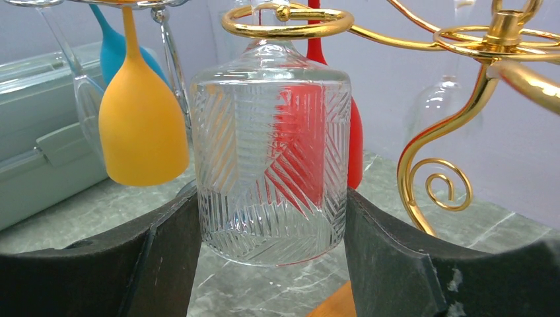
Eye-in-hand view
Depth estimate for the spot at column 181, row 25, please. [millimeters]
762
Depth estimate for the spot at column 527, row 221, please. [millimeters]
436
Depth estimate for the spot at column 387, row 206, please. [millimeters]
479
Depth estimate for the spot at column 199, row 168, please. [millimeters]
112
